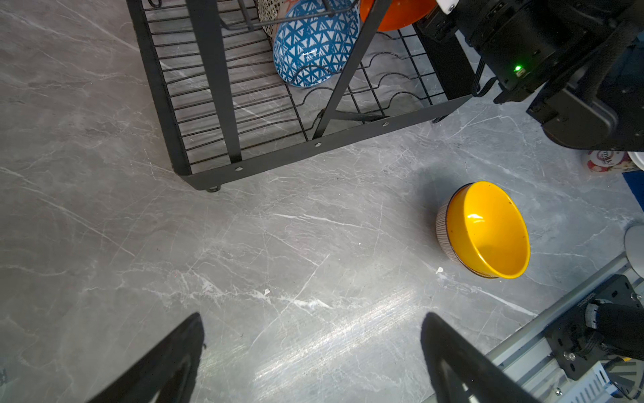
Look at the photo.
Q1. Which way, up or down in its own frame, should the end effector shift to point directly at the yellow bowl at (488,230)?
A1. down

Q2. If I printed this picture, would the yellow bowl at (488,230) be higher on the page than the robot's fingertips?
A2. yes

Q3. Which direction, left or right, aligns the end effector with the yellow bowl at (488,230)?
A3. right

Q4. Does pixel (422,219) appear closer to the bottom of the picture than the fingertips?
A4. no

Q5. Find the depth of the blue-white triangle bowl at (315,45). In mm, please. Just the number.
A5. 332

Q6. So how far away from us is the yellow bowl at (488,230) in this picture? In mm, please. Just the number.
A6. 313

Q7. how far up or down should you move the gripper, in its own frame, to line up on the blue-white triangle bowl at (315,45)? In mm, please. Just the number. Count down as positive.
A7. -126

